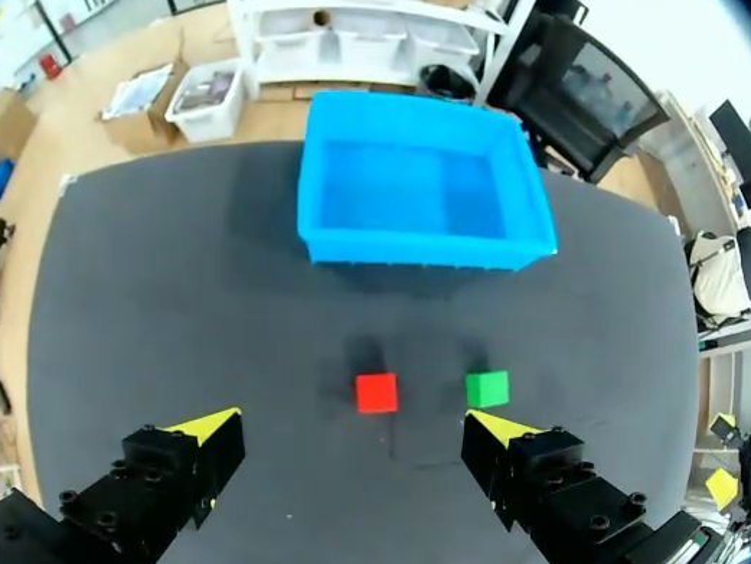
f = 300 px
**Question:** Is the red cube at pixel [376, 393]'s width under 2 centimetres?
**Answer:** nope

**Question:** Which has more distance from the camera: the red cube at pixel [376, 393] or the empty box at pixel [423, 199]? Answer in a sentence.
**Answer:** Of the empty box at pixel [423, 199] and the red cube at pixel [376, 393], the one farther from the camera is the empty box.

